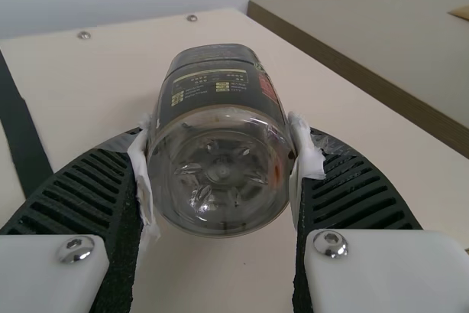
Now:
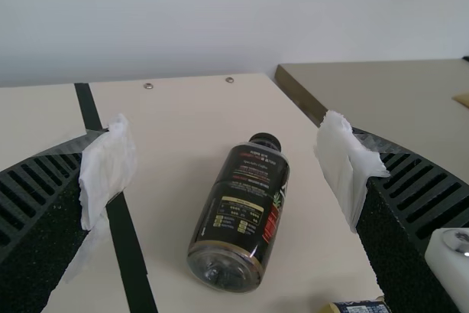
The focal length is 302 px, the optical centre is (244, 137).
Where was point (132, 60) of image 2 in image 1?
[58, 8]
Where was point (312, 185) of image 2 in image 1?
[319, 122]
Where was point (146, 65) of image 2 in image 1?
[79, 13]
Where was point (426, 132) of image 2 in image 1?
[431, 49]
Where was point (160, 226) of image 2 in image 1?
hidden
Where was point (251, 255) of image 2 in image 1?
moved
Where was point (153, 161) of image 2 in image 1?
[97, 123]
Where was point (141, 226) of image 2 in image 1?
hidden
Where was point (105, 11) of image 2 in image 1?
out of view
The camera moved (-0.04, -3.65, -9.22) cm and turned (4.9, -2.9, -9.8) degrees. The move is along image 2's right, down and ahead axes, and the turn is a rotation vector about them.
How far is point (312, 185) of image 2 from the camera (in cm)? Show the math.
Same point in image 1: (319, 122)
Lens distortion: small
Corrected for the turn = (319, 122) rotated by (-4.9, 2.9, 9.8) degrees = (335, 162)
Shift in x = 335 - 312 = 23 px
Pixels from centre = 335 - 244 = 91 px
Depth = (focal length * move right - pixels from centre * move ahead) / shift = (302 * (-0.04) - 91 * (-9.22)) / 23 = (-12.08 - (-839.02)) / 23 = 826.94 / 23 = 36.0 cm
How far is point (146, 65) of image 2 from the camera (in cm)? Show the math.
Same point in image 1: (79, 13)
Lens distortion: small
Corrected for the turn = (79, 13) rotated by (-4.9, 2.9, 9.8) degrees = (123, 21)
Shift in y = 21 - 65 = -44 px
Pixels from centre = 21 - 137 = -116 px
Depth = (focal length * move down - pixels from centre * move ahead) / shift = (302 * (-3.65) - (-116) * (-9.22)) / (-44) = (-1102.3 - 1069.52) / (-44) = -2171.82 / (-44) = 49.4 cm
